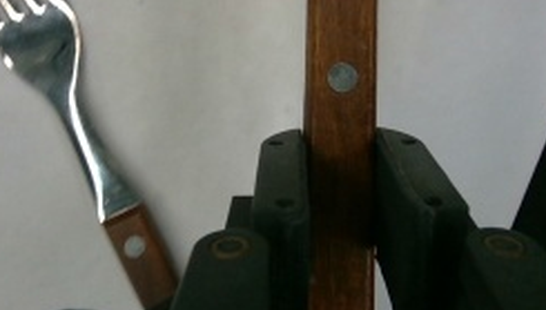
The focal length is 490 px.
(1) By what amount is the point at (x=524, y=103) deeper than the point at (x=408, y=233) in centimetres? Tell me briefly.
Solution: Approximately 9.3 cm.
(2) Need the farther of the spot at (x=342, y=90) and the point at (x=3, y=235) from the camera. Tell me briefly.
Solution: It's the point at (x=3, y=235).
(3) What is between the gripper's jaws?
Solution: A brown wooden handle with a rivet
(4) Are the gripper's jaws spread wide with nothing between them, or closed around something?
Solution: The jaws are closed around something.
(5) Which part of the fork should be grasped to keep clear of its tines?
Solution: Its wooden handle
